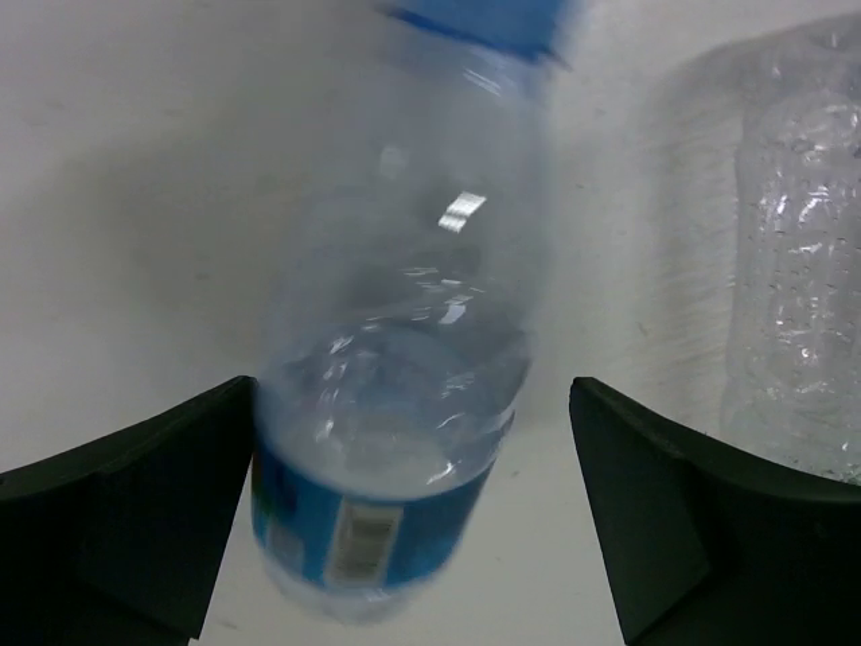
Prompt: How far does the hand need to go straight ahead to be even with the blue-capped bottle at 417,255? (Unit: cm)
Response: 4

